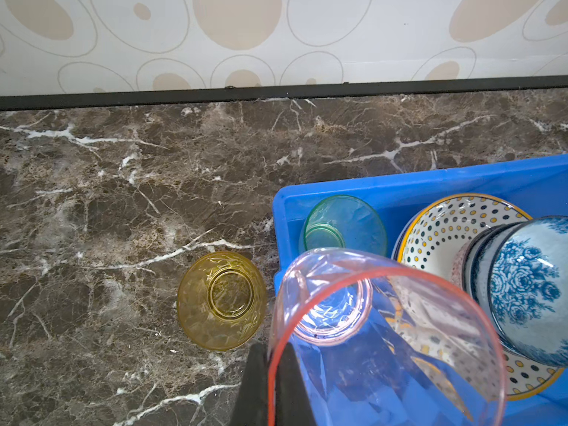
### I need the actual distance from the spot at (227, 375) to the amber tumbler @ (221, 299), not the on-screen one.
8.3 centimeters

### Is the dotted yellow-rimmed plate @ (458, 221) more remote from the camera than the spot at (270, 369)?
yes

### Work out how far the amber tumbler @ (221, 299) is from the camera's viewpoint.
31.0 centimeters

### Distance of the spot at (248, 10) from the lens?
30.6 centimeters

